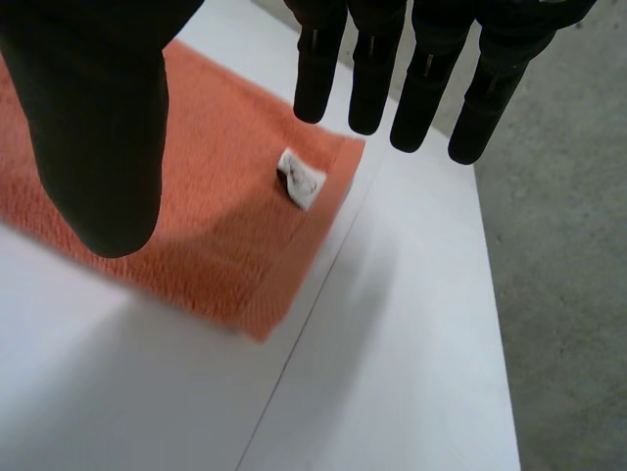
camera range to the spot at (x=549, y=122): 56.2 centimeters
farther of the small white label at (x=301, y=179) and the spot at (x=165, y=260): the small white label at (x=301, y=179)
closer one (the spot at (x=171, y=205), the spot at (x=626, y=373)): the spot at (x=171, y=205)
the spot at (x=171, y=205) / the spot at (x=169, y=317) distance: 6.3 centimeters
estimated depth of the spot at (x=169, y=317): 15.0 centimeters
